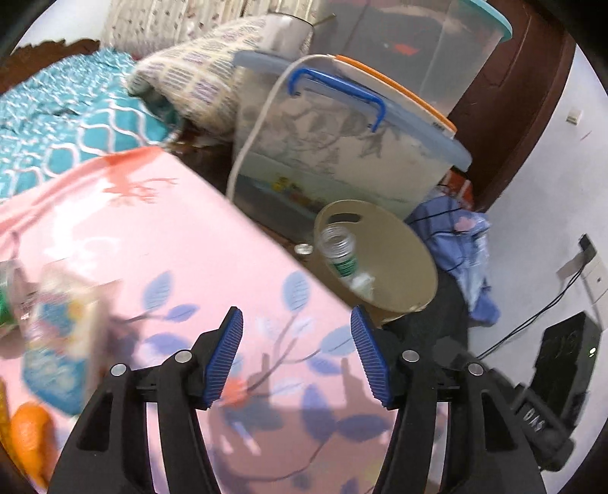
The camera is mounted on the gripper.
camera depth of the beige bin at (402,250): 39.8 centimeters
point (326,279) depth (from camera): 27.7 centimeters
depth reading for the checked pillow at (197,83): 34.7 centimeters
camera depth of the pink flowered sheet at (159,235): 22.5 centimeters
